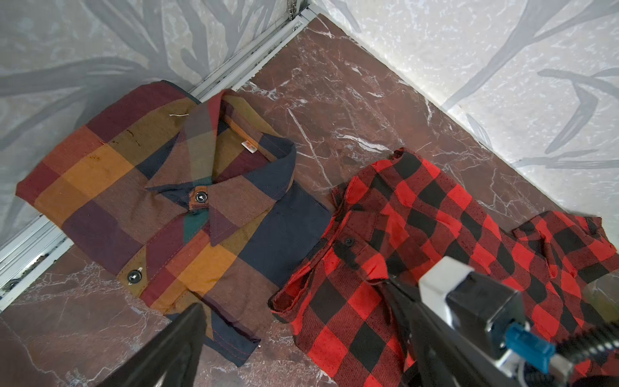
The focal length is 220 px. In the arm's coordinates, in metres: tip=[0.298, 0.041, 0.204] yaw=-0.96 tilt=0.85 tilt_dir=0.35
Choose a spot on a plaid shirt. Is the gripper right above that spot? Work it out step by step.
Plaid shirt: at (192, 214)
Spot straight below the gripper: (264, 293)
Offset right in the image ~ -0.087 m
Offset up in the image ~ 0.080 m
Image right, in the arm's axes = (cos(yaw), sin(yaw)) = (cos(-0.96), sin(-0.96)) = (0.574, -0.819)
Image up, in the arm's axes = (-sin(yaw), cos(yaw)) = (0.819, 0.574)
Move = offset right * image right + offset up * image up = -0.087 * (0.574, -0.819) + 0.080 * (0.819, 0.574) = (0.016, 0.117) m
New position = tip + move = (0.298, 0.041) + (0.016, 0.117) = (0.314, 0.158) m
Length of the move = sqrt(0.016**2 + 0.117**2) = 0.118 m
Lined up (within 0.02 m)? 0.118 >= 0.02, so no
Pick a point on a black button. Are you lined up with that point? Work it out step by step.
Black button: at (134, 277)
Spot straight below the gripper: (264, 293)
Offset right in the image ~ -0.132 m
Offset up in the image ~ 0.017 m
Image right, in the arm's axes = (cos(yaw), sin(yaw)) = (cos(-0.96), sin(-0.96)) = (0.574, -0.819)
Image up, in the arm's axes = (-sin(yaw), cos(yaw)) = (0.819, 0.574)
Move = offset right * image right + offset up * image up = -0.132 * (0.574, -0.819) + 0.017 * (0.819, 0.574) = (-0.062, 0.118) m
New position = tip + move = (0.298, 0.041) + (-0.062, 0.118) = (0.236, 0.159) m
Length of the move = sqrt((-0.062)**2 + 0.118**2) = 0.133 m
Lined up (within 0.02 m)? 0.133 >= 0.02, so no
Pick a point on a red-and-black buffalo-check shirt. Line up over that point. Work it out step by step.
Red-and-black buffalo-check shirt: at (407, 218)
Spot straight below the gripper: (264, 293)
Offset right in the image ~ 0.213 m
Offset up in the image ~ 0.095 m
Image right, in the arm's axes = (cos(yaw), sin(yaw)) = (cos(-0.96), sin(-0.96)) = (0.574, -0.819)
Image up, in the arm's axes = (-sin(yaw), cos(yaw)) = (0.819, 0.574)
Move = offset right * image right + offset up * image up = 0.213 * (0.574, -0.819) + 0.095 * (0.819, 0.574) = (0.200, -0.120) m
New position = tip + move = (0.298, 0.041) + (0.200, -0.120) = (0.498, -0.079) m
Length of the move = sqrt(0.200**2 + (-0.120)**2) = 0.233 m
Lined up already (within 0.02 m)? 0.233 >= 0.02, so no
